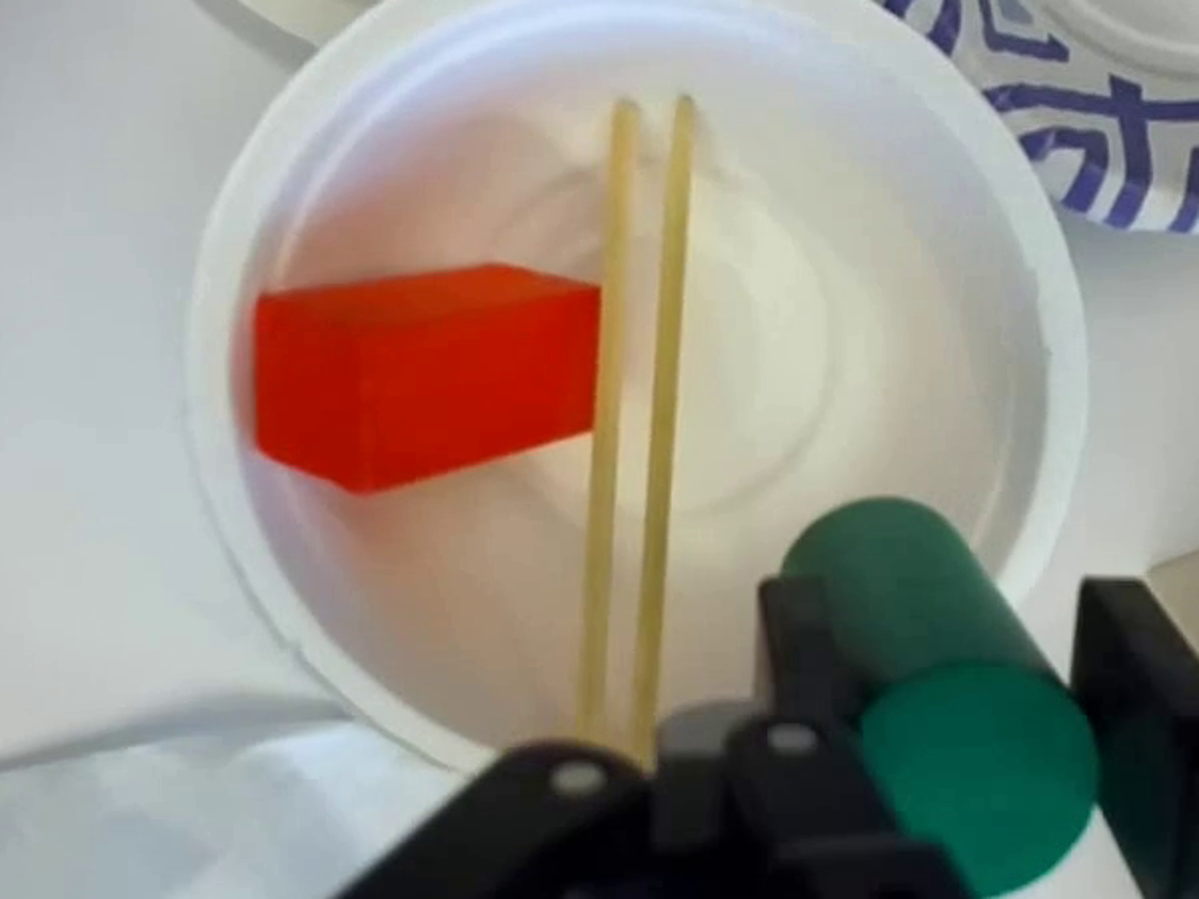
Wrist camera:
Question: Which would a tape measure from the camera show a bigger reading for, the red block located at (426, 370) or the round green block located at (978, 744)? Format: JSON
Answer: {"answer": "the red block"}

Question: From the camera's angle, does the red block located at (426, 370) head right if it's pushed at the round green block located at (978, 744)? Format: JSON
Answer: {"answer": "yes"}

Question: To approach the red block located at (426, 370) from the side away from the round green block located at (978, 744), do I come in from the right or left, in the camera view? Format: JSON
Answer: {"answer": "left"}

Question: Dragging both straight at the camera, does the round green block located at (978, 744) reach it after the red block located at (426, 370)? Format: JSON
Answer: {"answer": "no"}

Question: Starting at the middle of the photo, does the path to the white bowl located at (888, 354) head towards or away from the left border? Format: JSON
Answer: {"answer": "away from"}

